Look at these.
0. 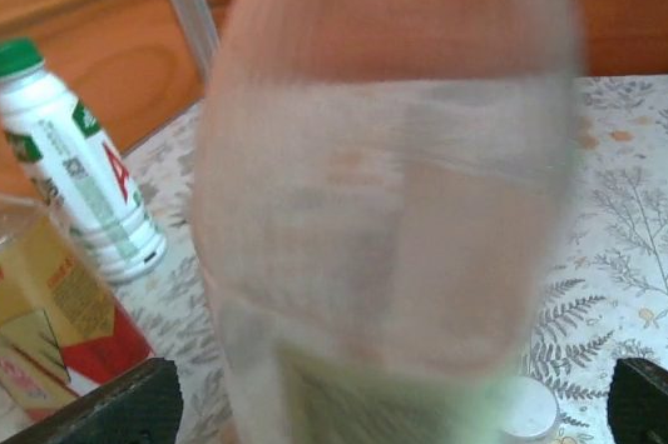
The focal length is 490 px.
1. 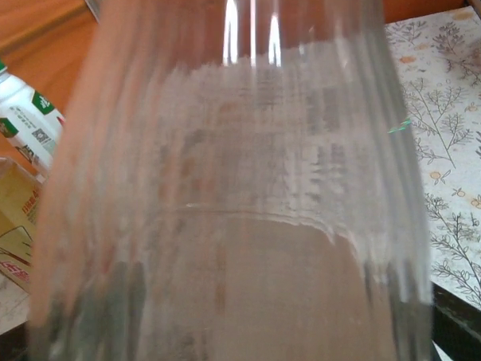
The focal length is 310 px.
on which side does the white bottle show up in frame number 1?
Left.
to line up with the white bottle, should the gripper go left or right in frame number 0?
Left.
